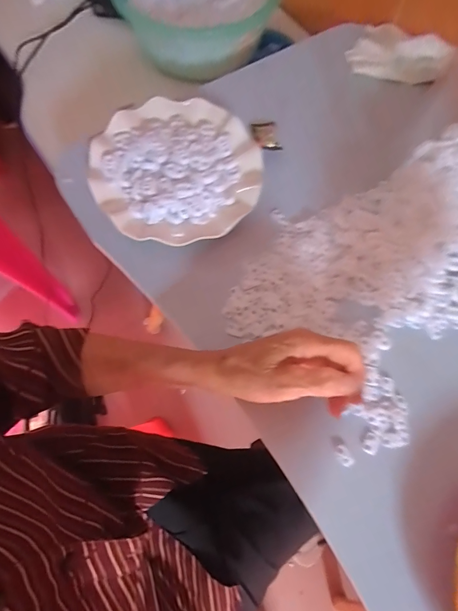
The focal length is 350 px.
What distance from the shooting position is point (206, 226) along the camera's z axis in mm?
367

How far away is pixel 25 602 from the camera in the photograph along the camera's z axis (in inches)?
8.58

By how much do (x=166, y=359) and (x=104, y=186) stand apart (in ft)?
0.677

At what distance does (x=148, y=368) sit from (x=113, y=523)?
17.0cm

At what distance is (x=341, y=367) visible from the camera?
0.276 meters

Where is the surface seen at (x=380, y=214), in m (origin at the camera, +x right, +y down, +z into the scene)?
(0.169, -0.100, 0.393)

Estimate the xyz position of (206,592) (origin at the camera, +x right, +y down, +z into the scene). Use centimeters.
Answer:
(-2.5, 31.1, 36.4)

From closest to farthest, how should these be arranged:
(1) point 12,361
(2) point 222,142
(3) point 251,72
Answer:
(1) point 12,361, (2) point 222,142, (3) point 251,72

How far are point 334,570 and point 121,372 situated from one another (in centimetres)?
86.3

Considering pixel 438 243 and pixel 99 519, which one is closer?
pixel 99 519

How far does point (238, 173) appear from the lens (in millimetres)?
395

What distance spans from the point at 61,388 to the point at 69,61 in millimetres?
557

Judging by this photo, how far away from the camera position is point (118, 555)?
0.310m

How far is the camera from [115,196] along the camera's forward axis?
38.7 centimetres

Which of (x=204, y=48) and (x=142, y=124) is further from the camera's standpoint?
(x=204, y=48)

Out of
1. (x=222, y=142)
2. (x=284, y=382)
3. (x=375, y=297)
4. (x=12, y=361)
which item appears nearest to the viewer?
(x=284, y=382)

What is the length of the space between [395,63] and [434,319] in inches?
13.53

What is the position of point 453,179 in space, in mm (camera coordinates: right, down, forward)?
(233, -130, 368)

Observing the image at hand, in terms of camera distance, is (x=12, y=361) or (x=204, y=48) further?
(x=204, y=48)

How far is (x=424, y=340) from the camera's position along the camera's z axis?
360mm

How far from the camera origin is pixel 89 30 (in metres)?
0.638

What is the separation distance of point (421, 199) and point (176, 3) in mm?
491

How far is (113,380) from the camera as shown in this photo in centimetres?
33.5
